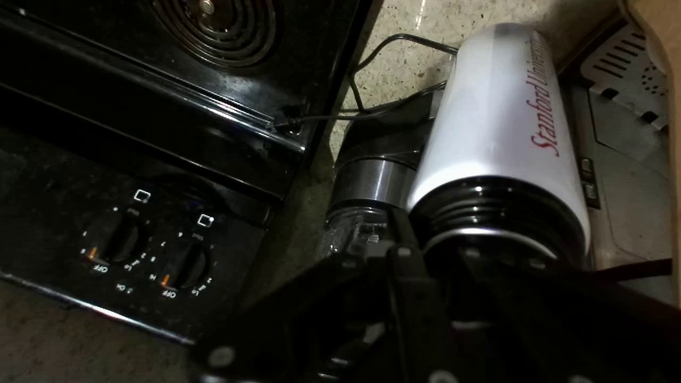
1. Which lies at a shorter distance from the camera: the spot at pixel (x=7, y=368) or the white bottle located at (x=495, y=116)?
It's the white bottle located at (x=495, y=116).
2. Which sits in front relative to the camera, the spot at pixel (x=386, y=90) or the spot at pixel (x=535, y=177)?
The nearer one is the spot at pixel (x=535, y=177).
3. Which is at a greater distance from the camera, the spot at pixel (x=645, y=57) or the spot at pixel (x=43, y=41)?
Probably the spot at pixel (x=43, y=41).
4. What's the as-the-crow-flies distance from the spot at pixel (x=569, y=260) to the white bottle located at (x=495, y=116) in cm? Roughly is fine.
About 7 cm apart.
